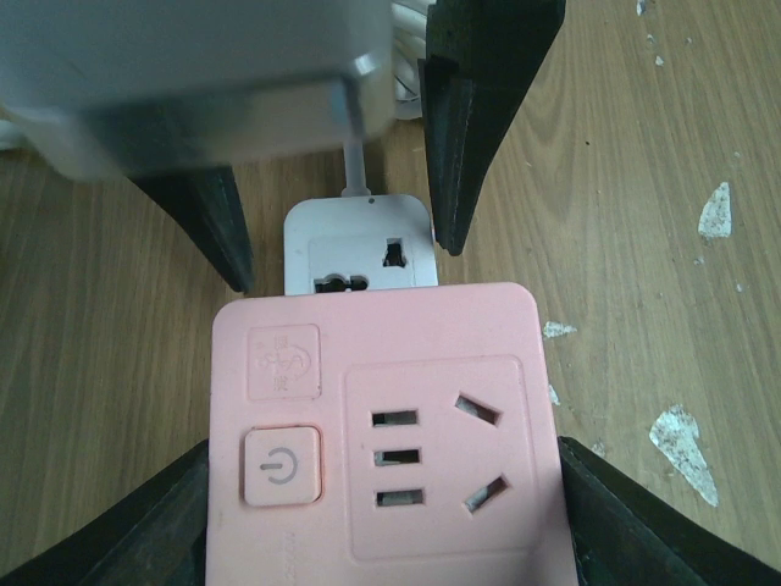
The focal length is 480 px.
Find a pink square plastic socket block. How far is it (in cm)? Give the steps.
Position in the image: (383, 452)
Edge pixels: (211, 435), (554, 435)
Apparent span = 554 − 211 = 343 px
Real span ≈ 5.7 cm
Distance from the camera = focal length × real span ÷ apparent span = 480 × 5.7 ÷ 343 = 8.0 cm
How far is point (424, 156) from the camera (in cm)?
20.0
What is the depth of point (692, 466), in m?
0.167
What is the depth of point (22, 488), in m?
0.160
